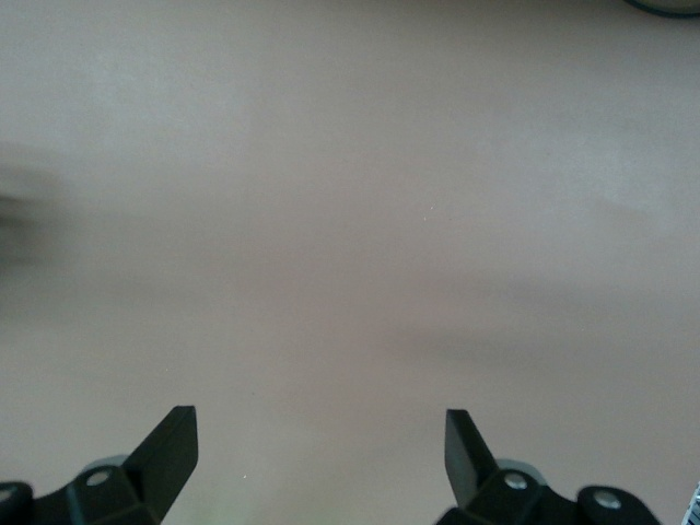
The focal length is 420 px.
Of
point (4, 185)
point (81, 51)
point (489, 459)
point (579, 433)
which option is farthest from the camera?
point (579, 433)

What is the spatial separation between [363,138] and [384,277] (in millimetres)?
186

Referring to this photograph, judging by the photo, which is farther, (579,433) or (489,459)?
(579,433)

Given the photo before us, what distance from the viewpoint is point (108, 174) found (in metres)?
0.55

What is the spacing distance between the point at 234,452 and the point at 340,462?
16.2 cm

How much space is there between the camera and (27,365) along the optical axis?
607 mm

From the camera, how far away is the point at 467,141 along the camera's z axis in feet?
1.78

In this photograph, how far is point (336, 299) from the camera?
58.7 cm

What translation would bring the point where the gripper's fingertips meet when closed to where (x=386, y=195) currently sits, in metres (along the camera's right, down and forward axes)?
(0.055, -0.150, 0.394)

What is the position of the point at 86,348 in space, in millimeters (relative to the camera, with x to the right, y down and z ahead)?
(-381, 121, 601)

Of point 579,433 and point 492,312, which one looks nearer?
point 492,312

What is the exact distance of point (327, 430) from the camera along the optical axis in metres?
0.63

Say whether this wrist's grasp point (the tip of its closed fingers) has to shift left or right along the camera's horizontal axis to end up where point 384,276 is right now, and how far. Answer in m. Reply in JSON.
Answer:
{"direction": "right", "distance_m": 0.054}

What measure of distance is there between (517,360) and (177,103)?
0.58 metres

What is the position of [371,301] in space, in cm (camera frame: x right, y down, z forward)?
(2.6, 5.1, 58.8)

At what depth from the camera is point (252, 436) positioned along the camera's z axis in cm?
63.2

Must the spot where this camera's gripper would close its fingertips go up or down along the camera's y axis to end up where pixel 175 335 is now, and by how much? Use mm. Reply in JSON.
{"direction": "down", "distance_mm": 41}

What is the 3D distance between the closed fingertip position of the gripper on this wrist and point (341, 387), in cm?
46.8

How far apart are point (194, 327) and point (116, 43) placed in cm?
37.7

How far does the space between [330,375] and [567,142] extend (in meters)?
0.45

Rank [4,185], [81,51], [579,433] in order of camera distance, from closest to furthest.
[81,51], [4,185], [579,433]

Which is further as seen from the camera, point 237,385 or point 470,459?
point 237,385

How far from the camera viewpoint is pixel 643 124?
53.9 centimetres

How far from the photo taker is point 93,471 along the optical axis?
0.12 metres

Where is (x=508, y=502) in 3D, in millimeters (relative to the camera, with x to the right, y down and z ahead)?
(36, 55, 97)

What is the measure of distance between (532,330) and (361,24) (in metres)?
0.47

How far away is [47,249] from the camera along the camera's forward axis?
22.49 inches
